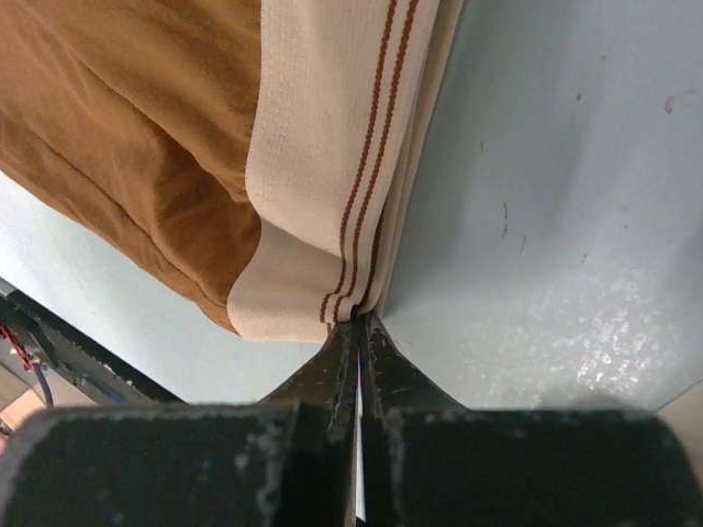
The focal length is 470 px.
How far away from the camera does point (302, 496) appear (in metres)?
0.04

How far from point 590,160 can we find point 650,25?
2.4 cm

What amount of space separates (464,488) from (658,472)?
0.01 metres

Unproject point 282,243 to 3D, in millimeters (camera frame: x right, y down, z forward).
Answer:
(-20, -6, 140)

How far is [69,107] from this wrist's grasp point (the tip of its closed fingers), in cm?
13.0

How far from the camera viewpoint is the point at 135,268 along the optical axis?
0.24m

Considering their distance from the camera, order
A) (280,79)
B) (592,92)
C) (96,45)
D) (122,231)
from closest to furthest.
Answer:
(592,92) → (280,79) → (96,45) → (122,231)

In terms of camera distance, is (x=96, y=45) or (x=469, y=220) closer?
(x=469, y=220)

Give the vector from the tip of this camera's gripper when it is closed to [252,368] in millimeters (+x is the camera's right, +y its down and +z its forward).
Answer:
(-52, 34, 83)

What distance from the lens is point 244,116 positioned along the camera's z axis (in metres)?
0.12

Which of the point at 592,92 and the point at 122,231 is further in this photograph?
the point at 122,231

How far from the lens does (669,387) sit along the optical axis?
106mm

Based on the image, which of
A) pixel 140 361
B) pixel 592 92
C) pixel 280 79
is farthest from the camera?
pixel 140 361

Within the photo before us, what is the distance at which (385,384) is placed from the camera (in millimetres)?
87

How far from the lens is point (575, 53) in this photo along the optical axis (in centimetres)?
7.9

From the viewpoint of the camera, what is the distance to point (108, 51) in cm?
13.6

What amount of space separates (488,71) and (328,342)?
0.07 m

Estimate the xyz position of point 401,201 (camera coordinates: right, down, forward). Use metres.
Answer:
(0.012, -0.015, 0.117)

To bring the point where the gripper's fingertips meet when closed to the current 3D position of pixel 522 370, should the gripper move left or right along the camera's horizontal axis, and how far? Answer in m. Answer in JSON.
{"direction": "right", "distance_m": 0.045}

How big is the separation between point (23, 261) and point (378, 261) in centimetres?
33.7

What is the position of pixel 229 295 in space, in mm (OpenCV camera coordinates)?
(-37, 10, 146)

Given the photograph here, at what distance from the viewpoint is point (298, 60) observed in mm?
102

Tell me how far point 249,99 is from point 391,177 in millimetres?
44

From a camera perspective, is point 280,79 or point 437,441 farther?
point 280,79

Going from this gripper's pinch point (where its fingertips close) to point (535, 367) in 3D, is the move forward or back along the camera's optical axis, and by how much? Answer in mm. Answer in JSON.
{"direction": "back", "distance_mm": 23}

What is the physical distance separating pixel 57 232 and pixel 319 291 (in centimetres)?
21.2

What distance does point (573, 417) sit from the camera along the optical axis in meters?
0.03
